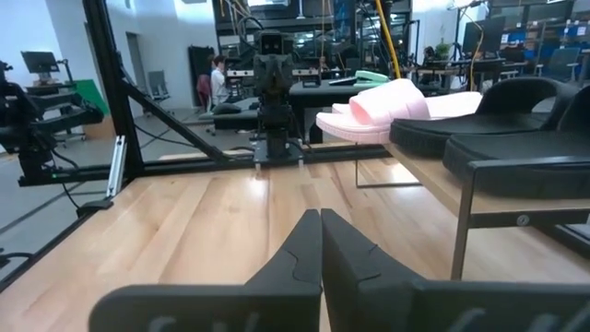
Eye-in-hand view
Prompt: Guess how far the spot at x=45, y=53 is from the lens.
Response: ~453.3 cm

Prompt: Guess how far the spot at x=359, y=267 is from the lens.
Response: ~6.4 cm

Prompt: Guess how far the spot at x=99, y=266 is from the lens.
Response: ~40.3 cm

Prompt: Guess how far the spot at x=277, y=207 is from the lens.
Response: ~53.9 cm

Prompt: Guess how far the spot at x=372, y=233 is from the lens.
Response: ~44.1 cm

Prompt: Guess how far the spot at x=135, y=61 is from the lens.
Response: ~545.5 cm

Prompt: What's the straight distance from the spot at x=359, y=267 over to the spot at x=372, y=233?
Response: ~39.9 cm

